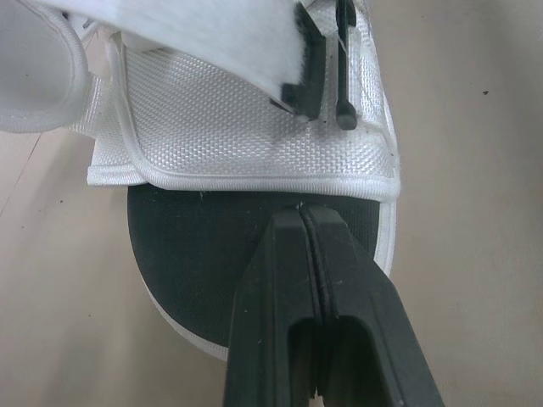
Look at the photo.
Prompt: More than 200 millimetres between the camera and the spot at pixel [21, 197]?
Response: Yep

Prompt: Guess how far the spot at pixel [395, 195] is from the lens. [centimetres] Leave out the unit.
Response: 9.9

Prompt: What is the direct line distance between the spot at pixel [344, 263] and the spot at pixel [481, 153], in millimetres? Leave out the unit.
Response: 116

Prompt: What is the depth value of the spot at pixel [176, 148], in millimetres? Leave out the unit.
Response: 109

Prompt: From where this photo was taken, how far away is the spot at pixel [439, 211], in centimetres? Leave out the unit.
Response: 13.7

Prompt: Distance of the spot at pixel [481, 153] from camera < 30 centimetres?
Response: Yep

